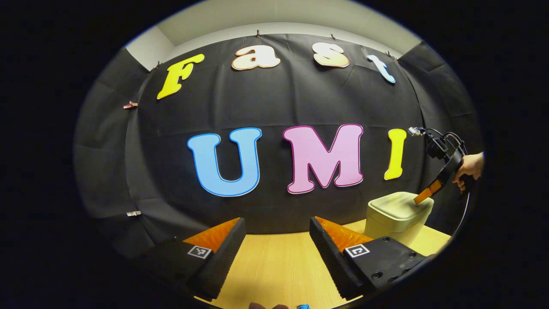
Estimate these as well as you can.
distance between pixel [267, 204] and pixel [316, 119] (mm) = 440
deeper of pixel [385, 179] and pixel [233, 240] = pixel [385, 179]
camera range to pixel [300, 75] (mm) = 509
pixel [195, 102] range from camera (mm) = 495
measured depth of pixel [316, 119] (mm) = 510
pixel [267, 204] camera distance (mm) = 543
